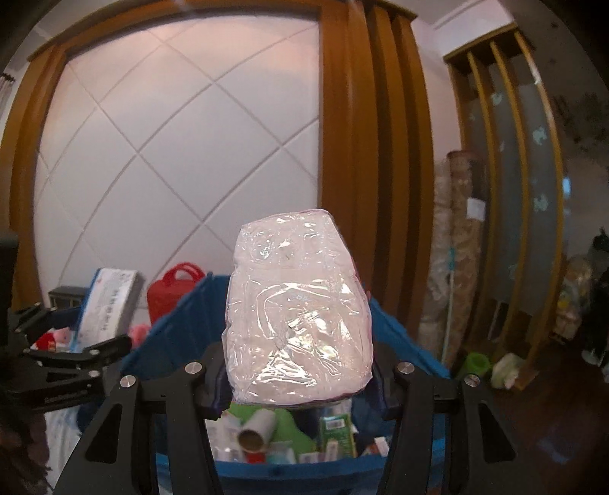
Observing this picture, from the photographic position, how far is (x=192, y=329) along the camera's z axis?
0.426m

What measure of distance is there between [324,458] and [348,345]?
30.3cm

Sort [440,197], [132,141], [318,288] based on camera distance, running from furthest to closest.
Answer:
1. [440,197]
2. [132,141]
3. [318,288]

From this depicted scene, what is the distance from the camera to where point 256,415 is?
12.46 inches

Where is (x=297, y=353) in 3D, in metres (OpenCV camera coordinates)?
(-0.001, 0.031, 0.072)

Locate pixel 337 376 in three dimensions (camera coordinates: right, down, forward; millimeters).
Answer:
(12, 38, 69)

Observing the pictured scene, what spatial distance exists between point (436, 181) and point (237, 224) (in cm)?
85.1

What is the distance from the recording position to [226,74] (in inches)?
27.65

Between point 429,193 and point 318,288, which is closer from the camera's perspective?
point 318,288

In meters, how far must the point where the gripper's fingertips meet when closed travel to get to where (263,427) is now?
0.265

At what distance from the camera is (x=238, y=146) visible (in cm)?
78.5

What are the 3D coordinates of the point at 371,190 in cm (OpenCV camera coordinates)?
(24.7, -23.7, 76.3)

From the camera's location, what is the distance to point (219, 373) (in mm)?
74

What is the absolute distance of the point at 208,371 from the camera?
0.075m

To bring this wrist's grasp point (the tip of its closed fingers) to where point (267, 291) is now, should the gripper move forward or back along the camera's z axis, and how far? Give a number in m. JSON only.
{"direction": "back", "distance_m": 0.045}

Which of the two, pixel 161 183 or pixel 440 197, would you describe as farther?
pixel 440 197

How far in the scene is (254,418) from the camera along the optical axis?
11.98 inches

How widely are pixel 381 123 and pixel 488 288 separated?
959 millimetres

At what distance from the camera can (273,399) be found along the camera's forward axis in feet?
0.219

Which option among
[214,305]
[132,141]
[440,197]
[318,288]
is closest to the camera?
[318,288]

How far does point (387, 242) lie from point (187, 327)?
71.0 cm

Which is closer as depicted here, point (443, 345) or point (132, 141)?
point (132, 141)

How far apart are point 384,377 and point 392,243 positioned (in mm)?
812

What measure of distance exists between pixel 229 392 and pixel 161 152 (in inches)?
36.94

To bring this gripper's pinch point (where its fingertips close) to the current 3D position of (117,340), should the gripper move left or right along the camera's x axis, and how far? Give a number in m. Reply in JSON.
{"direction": "left", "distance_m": 0.140}

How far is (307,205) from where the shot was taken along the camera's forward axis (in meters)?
0.882

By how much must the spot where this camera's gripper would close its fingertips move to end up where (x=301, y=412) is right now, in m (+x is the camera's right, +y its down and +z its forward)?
(0.002, 0.282, 0.286)
